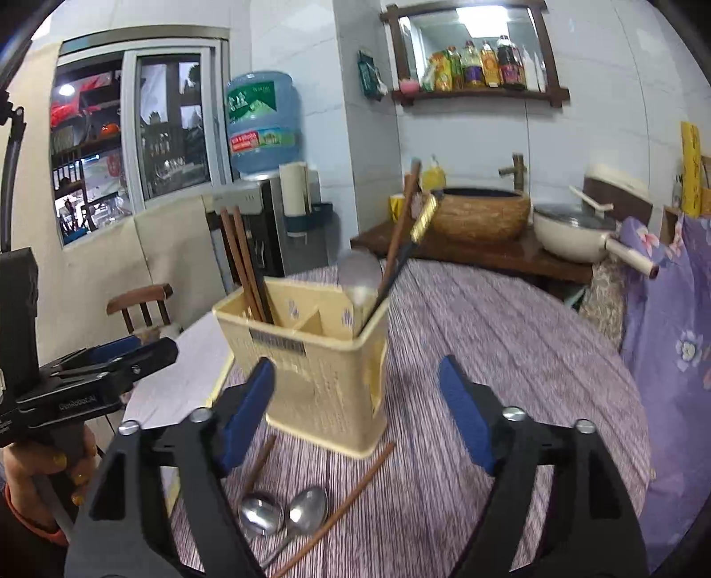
Report the depth value at point (x=376, y=163). Give it in mm. Digits only.
Answer:
995
Report the depth value at point (x=260, y=179). Give it in mm. Digits only.
Answer:
772
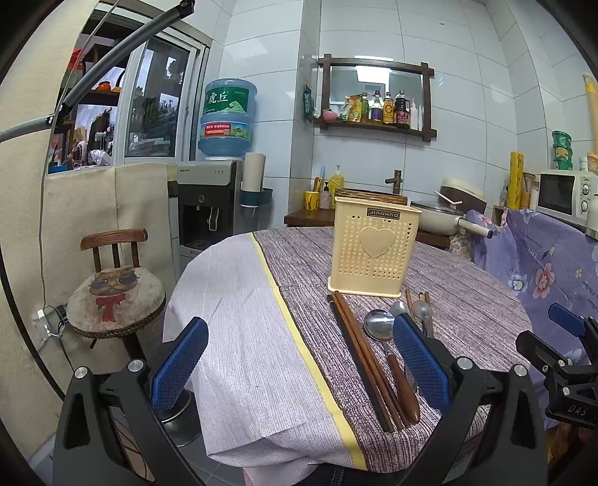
Report the depth value at point (x=264, y=325). Give it in mm. Digits only.
Answer:
277
Report the depth value at point (x=336, y=78). Give it in mm. Digits only.
Answer:
1180
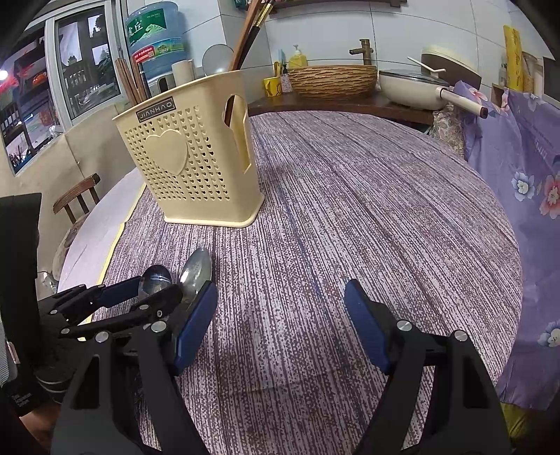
Report the depth value at point (x=284, y=256). Give it in mm. Digits only.
Answer:
190
Report the depth value at point (x=231, y=273). Give it in mm. Digits only.
Answer:
183
